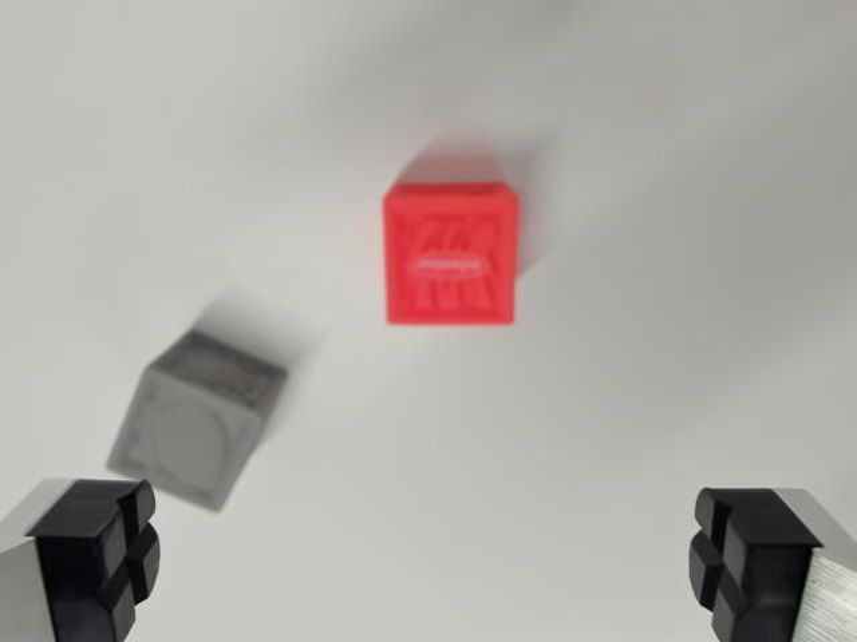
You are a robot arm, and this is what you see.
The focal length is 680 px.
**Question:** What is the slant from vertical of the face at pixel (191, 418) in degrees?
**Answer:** 88

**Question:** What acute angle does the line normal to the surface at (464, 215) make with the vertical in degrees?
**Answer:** 4

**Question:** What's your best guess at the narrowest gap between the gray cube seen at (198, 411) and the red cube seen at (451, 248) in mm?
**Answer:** 71

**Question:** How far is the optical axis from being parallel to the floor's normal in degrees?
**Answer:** 18

